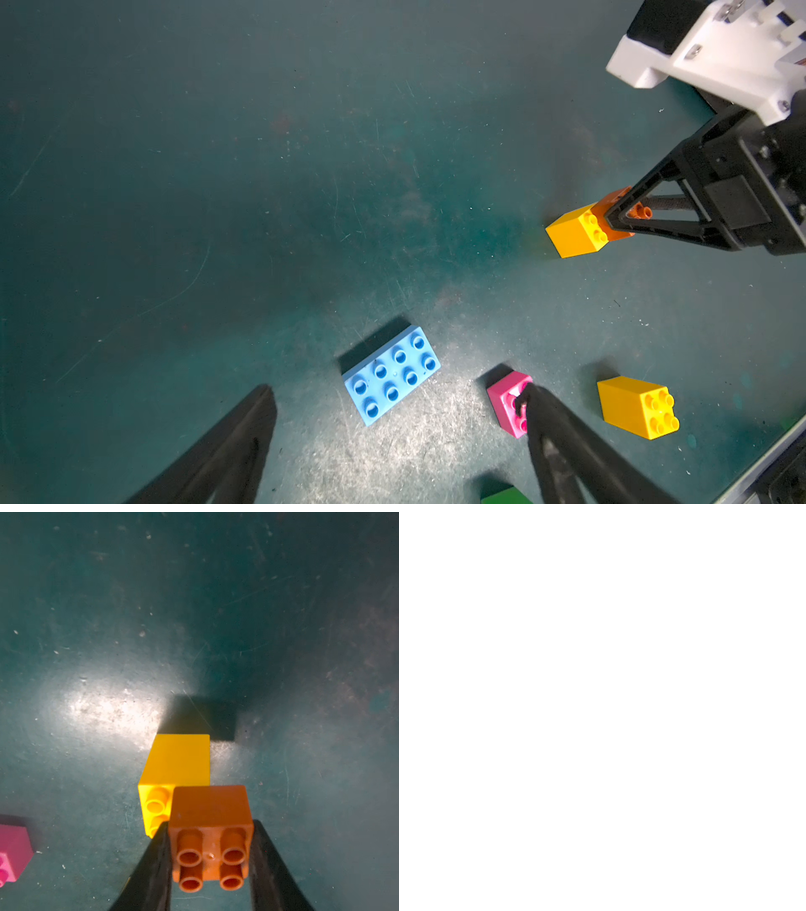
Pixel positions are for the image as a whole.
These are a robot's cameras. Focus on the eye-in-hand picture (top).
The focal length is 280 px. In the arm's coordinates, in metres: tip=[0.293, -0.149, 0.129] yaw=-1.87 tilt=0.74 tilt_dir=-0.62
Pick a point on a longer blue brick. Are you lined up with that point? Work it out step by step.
Longer blue brick: pixel (391, 375)
Going straight down, the gripper lands at: (355, 357)
Offset right in the picture ≈ 0.023 m
Offset up in the picture ≈ -0.009 m
Picture right, in the arm's axes = (cos(yaw), sin(yaw)) = (cos(-1.87), sin(-1.87)) = (-0.295, -0.956)
Picture up, in the arm's axes = (-sin(yaw), cos(yaw)) = (0.956, -0.295)
Move = offset right × picture right + offset up × picture up = 0.023 × (-0.295, -0.956) + (-0.009) × (0.956, -0.295) = (-0.015, -0.019) m
New position = tip + move = (0.293, -0.149) + (-0.015, -0.019) = (0.278, -0.168) m
Length of the move = √((-0.015)² + (-0.019)²) = 0.024 m
Lined up (within 0.02 m)? 0.024 ≥ 0.02, so no
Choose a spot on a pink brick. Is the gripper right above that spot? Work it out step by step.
Pink brick: pixel (506, 401)
Going straight down, the gripper lands at: (355, 357)
Offset right in the picture ≈ 0.112 m
Offset up in the picture ≈ -0.031 m
Picture right, in the arm's axes = (cos(yaw), sin(yaw)) = (cos(-1.87), sin(-1.87)) = (-0.295, -0.956)
Picture up, in the arm's axes = (-sin(yaw), cos(yaw)) = (0.956, -0.295)
Move = offset right × picture right + offset up × picture up = 0.112 × (-0.295, -0.956) + (-0.031) × (0.956, -0.295) = (-0.063, -0.098) m
New position = tip + move = (0.293, -0.149) + (-0.063, -0.098) = (0.230, -0.247) m
Length of the move = √((-0.063)² + (-0.098)²) = 0.117 m
Lined up (within 0.02 m)? 0.117 ≥ 0.02, so no
